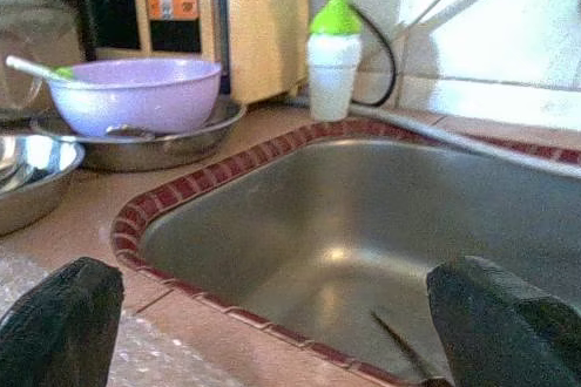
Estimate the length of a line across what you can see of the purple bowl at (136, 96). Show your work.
Physical span ≈ 12.6 cm
Endpoints: (54, 101), (217, 92)
Span in pixels = sqrt((217 - 54)^2 + (101 - 92)^2) = 163 px
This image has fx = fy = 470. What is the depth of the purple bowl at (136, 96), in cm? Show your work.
Distance from the camera = focal length * physical span / span in pixels = 470 * 12.6 / 163 = 36.3 cm
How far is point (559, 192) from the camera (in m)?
0.38
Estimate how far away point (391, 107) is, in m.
0.52
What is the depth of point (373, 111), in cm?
47.0
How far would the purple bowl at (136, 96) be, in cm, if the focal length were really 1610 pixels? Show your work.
Distance from the camera = focal length * physical span / span in pixels = 1610 * 12.6 / 163 = 124.5 cm
